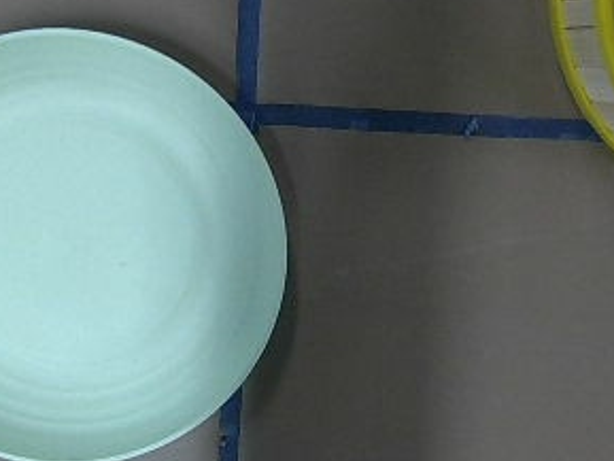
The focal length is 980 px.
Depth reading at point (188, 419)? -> Roughly 0.464 m.
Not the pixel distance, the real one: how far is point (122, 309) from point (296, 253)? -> It's about 0.087 m.
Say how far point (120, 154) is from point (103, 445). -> The distance is about 0.138 m.
